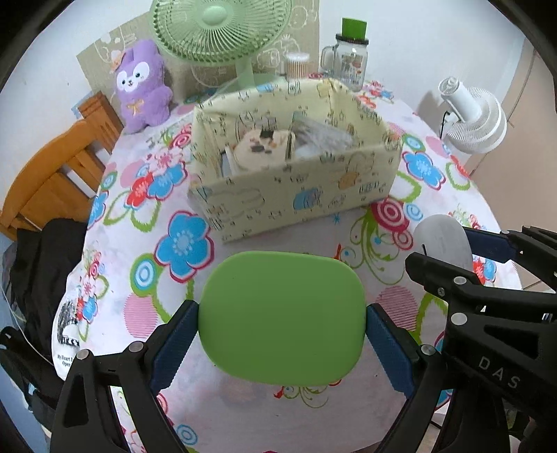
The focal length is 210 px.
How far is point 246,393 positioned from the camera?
174 mm

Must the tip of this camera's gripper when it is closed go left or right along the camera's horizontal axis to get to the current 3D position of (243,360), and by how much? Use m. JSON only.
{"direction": "left", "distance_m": 0.019}

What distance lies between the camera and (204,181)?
0.17 meters

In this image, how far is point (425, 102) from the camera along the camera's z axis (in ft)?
1.87

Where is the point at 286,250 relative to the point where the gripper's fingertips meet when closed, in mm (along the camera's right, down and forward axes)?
(7, -27, 105)

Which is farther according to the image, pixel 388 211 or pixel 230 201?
pixel 388 211

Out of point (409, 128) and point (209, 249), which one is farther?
point (409, 128)

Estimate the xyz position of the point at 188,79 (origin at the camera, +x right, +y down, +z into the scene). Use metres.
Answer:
(-0.236, -0.416, 0.389)

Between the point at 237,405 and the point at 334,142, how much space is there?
1.012 ft

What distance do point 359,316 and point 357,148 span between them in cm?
13.4

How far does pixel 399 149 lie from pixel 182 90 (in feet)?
1.78

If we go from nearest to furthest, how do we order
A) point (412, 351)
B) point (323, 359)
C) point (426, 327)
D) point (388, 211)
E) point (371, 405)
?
point (412, 351), point (323, 359), point (371, 405), point (426, 327), point (388, 211)

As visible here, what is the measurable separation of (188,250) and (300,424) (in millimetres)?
233

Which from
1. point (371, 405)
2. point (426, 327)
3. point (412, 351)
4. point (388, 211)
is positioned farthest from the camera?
point (388, 211)

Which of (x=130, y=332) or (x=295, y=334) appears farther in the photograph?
(x=130, y=332)

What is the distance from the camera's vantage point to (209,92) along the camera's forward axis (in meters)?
0.42

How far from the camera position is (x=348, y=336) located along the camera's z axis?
101mm

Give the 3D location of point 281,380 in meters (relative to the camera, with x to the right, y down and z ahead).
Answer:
(0.000, 0.071, 0.095)

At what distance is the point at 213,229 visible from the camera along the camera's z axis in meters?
0.21

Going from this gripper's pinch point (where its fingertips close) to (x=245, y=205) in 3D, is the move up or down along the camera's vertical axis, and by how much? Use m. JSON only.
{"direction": "up", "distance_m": 0.068}

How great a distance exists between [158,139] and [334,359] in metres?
0.47

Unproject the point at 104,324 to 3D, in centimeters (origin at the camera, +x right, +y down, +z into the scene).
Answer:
(-24.1, 11.1, 20.3)

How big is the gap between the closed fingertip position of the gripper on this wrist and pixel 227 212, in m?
0.10

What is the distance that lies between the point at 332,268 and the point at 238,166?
18.9 cm

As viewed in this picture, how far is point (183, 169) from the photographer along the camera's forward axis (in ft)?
0.99

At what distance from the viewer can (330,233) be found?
0.792 feet

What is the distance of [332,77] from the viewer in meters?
0.38
